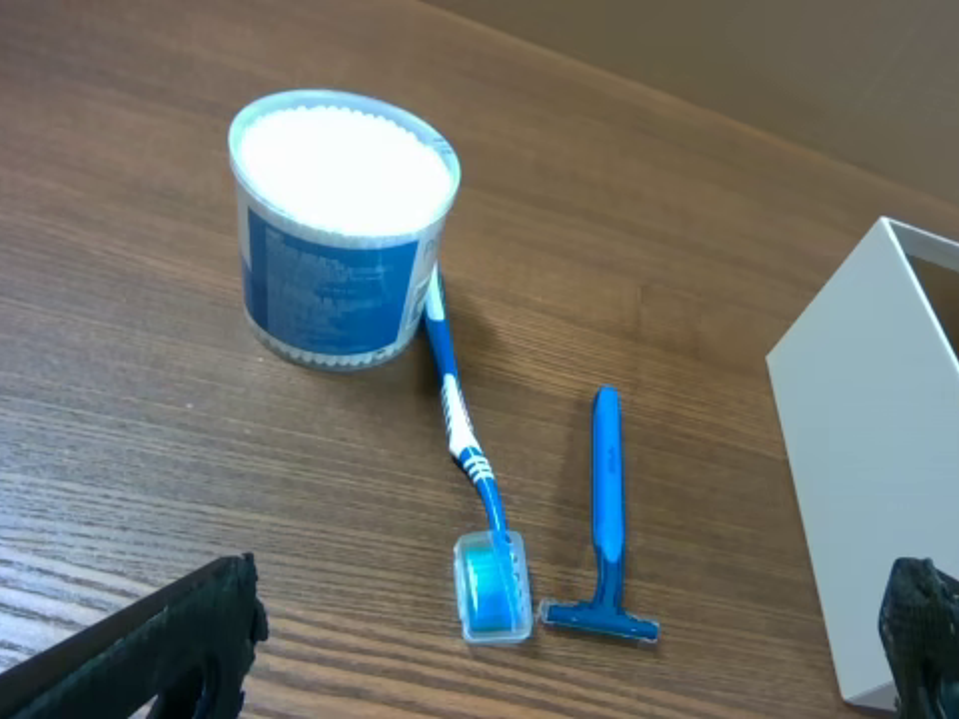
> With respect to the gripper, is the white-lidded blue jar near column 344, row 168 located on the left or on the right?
I'm going with left.
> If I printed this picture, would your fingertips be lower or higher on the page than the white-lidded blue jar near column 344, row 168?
The fingertips are lower in the picture.
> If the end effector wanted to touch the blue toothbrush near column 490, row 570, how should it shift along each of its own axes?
In the gripper's frame, the offset from the fingertips to the blue toothbrush near column 490, row 570 is 29 millimeters to the left, 93 millimeters down and 100 millimeters forward.
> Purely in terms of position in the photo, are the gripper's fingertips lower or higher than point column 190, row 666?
The gripper's fingertips are higher in the photo.
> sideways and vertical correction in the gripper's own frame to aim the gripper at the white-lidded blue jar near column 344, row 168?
It's 82 millimeters to the left and 32 millimeters up.
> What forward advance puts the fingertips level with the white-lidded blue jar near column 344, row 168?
I'd say 168 millimeters.
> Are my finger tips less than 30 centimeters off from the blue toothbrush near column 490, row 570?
Yes.
